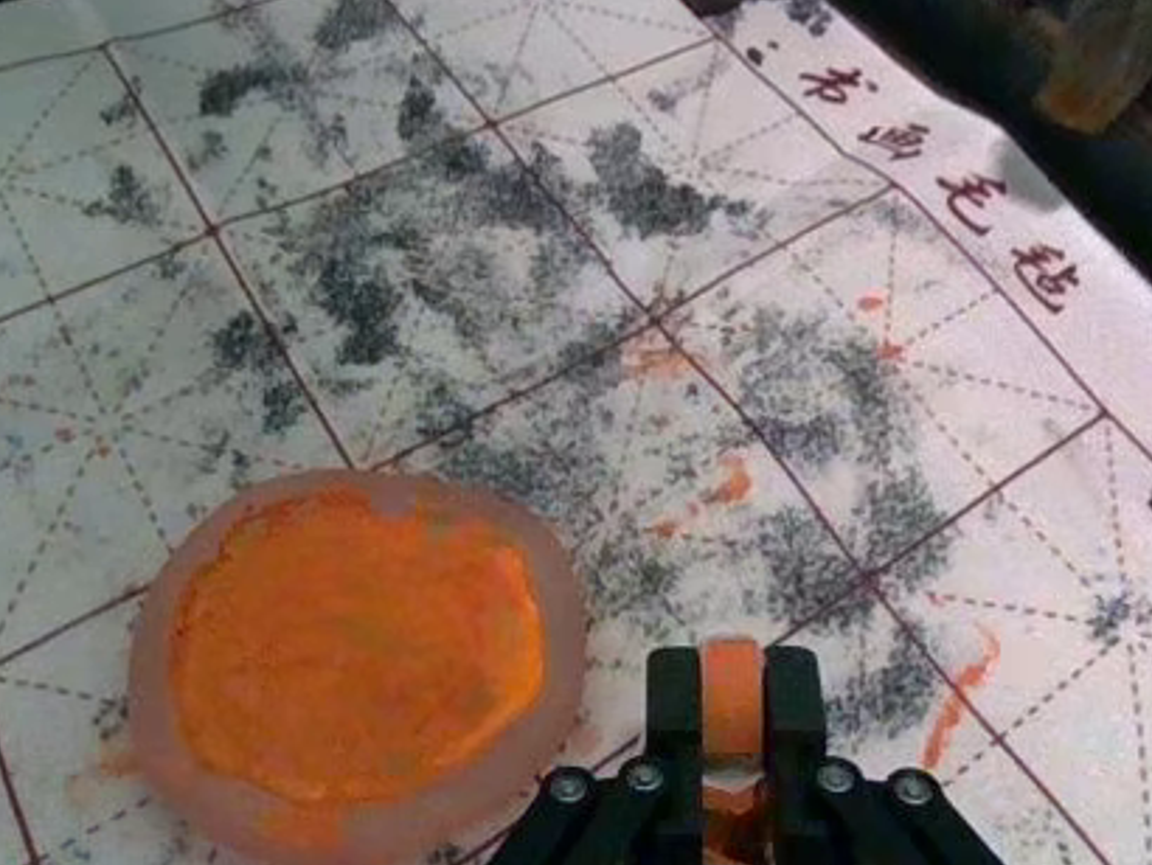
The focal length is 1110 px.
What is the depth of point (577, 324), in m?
0.335
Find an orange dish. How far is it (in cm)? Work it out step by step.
Pixel: (358, 661)
Edges: (133, 671), (583, 671)
Size in pixels = 583 - 133 = 450 px
True size ~ 10.1 cm
Distance = focal length * true size / size in pixels = 1110 * 10.1 / 450 = 24.9 cm
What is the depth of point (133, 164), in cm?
35.3
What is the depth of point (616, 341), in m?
0.333
